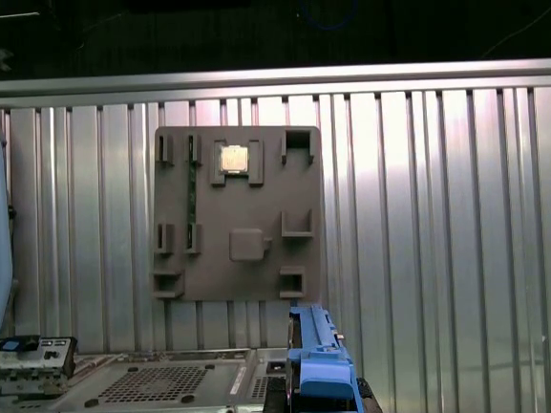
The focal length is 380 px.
Accounting for perspective, the smaller of the grey holder tray at pixel (238,203) and the small chip is the small chip.
In camera directions, the small chip at pixel (234,155) must be moved to the grey holder tray at pixel (238,203) by 0.4 cm to the right, 5.7 cm down and 0.8 cm forward.
